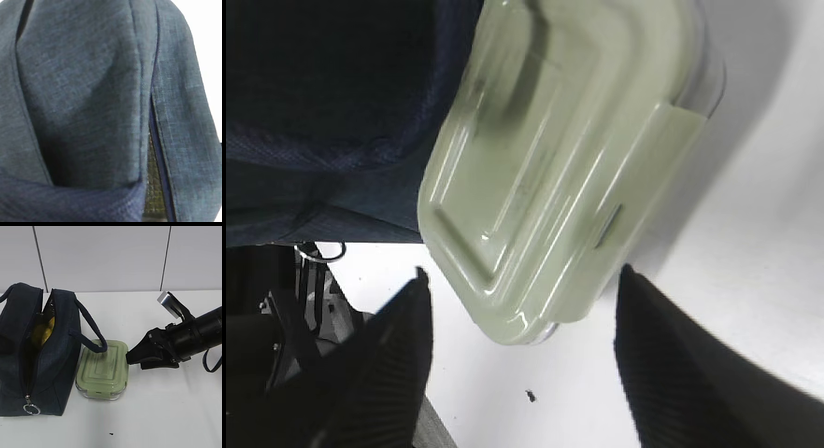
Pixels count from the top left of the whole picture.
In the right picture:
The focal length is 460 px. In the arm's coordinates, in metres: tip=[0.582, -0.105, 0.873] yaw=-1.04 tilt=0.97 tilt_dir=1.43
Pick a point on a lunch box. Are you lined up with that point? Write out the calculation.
Lunch box: pixel (563, 168)
Going straight down, the gripper lands at: (691, 287)
Offset right in the image ≈ -0.008 m
Offset up in the image ≈ 0.041 m
Image right, in the arm's axes = (cos(yaw), sin(yaw)) = (cos(-1.04), sin(-1.04)) = (0.506, -0.862)
Image up, in the arm's axes = (-sin(yaw), cos(yaw)) = (0.862, 0.506)
Move = offset right × image right + offset up × image up = -0.008 × (0.506, -0.862) + 0.041 × (0.862, 0.506) = (0.031, 0.028) m
Goal = tip + move = (0.582, -0.105) + (0.031, 0.028) = (0.613, -0.077) m
Distance to move = √(0.031² + 0.028²) = 0.042 m
Lined up (within 0.02 m)? 0.042 ≥ 0.02, so no
